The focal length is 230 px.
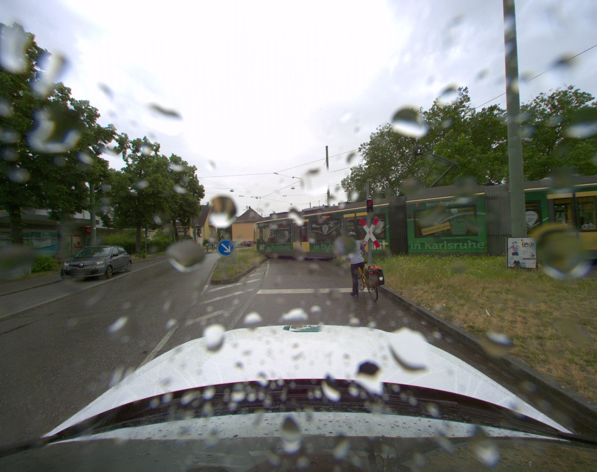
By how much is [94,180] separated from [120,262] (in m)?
8.16

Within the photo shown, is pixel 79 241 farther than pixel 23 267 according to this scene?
Yes

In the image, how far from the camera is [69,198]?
14.8 meters

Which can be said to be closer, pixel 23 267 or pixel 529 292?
pixel 529 292

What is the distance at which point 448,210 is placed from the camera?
10.1 meters

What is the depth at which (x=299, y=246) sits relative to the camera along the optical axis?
52.4 ft

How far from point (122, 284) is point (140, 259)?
47.1 feet

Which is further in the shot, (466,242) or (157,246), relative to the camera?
(157,246)

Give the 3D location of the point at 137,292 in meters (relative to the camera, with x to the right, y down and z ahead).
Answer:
(-5.24, 1.80, 7.66)

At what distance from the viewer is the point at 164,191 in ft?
71.9

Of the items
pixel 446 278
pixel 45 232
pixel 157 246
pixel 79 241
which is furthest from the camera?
pixel 157 246

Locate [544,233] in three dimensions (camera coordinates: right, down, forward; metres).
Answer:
(9.33, -0.09, 8.88)

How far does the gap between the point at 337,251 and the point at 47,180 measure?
1652 centimetres

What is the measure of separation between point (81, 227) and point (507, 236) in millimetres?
31483

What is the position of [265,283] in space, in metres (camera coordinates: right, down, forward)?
(-1.09, 1.56, 7.88)

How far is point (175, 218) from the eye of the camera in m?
27.5

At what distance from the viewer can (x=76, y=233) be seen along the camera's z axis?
73.6 feet

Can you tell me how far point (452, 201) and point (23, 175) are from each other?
834 inches

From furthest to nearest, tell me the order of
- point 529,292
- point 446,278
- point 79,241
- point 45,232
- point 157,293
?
point 79,241, point 45,232, point 157,293, point 446,278, point 529,292

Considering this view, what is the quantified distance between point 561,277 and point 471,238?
4.19 m

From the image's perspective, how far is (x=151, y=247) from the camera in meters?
32.1

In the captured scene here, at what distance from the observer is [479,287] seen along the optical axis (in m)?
5.58

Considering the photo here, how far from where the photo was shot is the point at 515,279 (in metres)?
6.13
